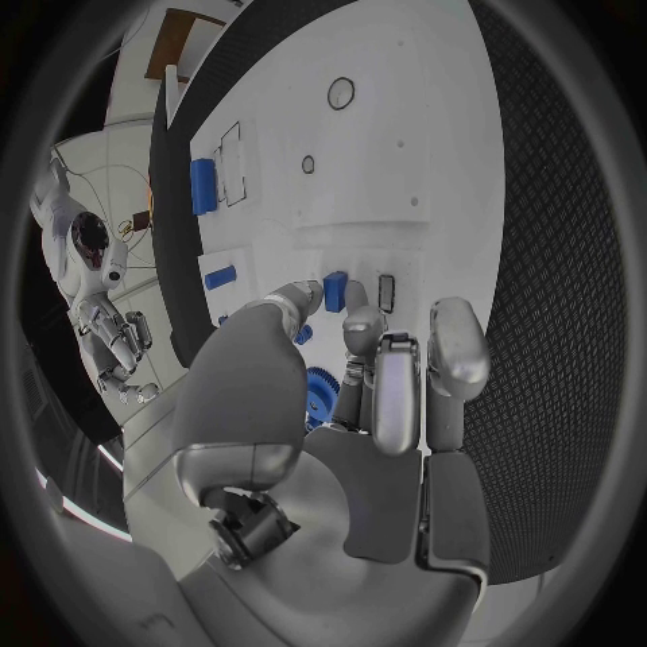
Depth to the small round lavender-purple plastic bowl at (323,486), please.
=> I'd need a view that shows the small round lavender-purple plastic bowl, and this one doesn't.
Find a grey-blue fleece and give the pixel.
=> I can't tell, because I don't see any grey-blue fleece.
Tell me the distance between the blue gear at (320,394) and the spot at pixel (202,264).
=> 25.0 centimeters
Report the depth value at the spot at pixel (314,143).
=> 11.4 centimeters
